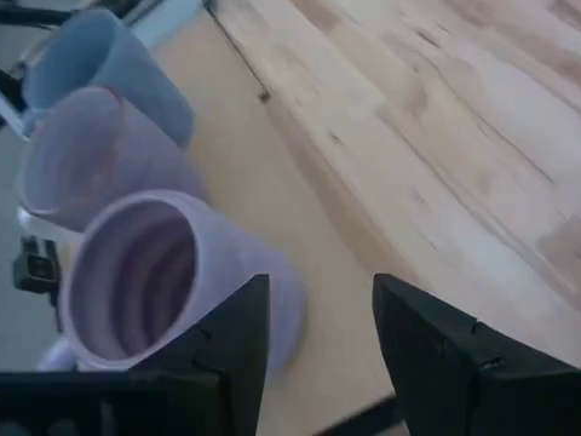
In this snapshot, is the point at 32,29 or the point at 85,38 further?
the point at 32,29

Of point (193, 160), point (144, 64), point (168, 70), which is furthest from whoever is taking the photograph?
point (168, 70)

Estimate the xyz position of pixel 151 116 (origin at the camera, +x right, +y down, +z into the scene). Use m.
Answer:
(-0.101, -0.073, 0.283)

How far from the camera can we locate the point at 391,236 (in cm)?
38.9

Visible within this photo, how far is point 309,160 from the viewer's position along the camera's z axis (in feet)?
1.510

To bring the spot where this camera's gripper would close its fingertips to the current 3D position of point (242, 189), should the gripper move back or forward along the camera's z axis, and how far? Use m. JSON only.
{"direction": "forward", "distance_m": 0.181}

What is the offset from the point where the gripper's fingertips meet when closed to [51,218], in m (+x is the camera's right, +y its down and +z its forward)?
(-0.141, -0.019, 0.105)

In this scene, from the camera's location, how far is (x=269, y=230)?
0.267 m

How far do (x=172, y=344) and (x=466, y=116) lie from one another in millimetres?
412

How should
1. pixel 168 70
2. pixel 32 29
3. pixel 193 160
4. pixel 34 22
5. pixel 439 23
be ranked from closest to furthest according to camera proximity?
pixel 193 160
pixel 168 70
pixel 439 23
pixel 34 22
pixel 32 29

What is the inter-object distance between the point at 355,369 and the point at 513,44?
0.388 m

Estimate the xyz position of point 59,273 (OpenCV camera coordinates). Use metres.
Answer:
(-0.331, 0.079, 0.554)

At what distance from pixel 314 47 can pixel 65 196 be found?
39.3cm

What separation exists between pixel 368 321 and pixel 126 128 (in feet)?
0.561

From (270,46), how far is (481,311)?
438mm

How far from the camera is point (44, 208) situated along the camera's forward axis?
0.727 feet

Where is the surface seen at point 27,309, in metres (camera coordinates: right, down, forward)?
(-1.312, 0.455, 1.913)

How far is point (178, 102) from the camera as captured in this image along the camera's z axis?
12.54 inches

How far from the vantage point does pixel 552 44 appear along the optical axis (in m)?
0.397

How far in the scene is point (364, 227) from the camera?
0.404 metres

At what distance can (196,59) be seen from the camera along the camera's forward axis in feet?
1.213

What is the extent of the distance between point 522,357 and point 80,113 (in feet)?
0.865

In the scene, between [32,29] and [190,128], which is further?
[32,29]

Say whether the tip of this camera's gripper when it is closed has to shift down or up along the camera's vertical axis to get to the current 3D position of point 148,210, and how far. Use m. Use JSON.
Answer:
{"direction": "up", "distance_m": 0.023}

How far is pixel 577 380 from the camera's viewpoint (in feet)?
0.134

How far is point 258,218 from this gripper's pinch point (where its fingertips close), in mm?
169

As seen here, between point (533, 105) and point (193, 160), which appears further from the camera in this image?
point (533, 105)
